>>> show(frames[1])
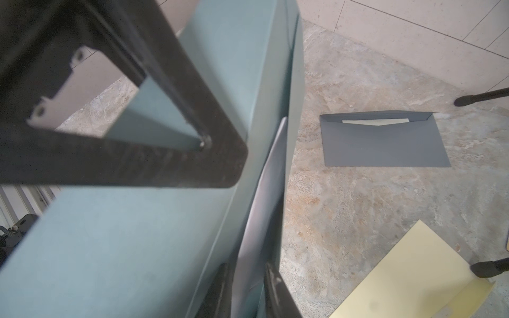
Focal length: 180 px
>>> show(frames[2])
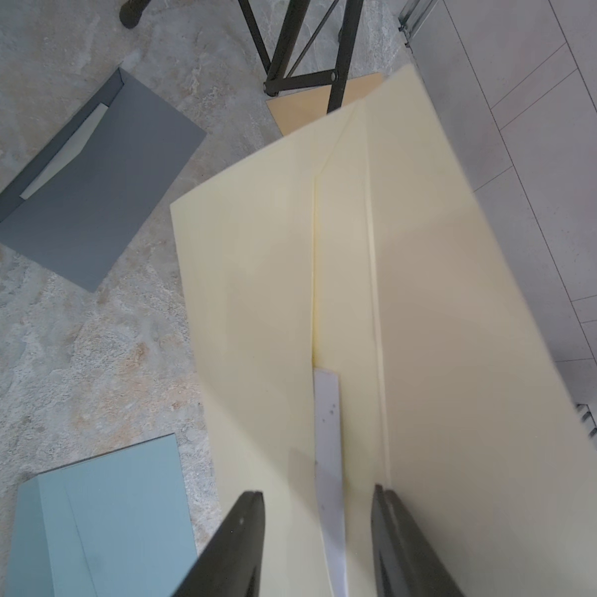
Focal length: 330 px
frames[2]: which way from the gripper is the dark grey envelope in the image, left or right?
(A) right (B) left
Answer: (B)
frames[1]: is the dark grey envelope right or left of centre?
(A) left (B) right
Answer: (B)
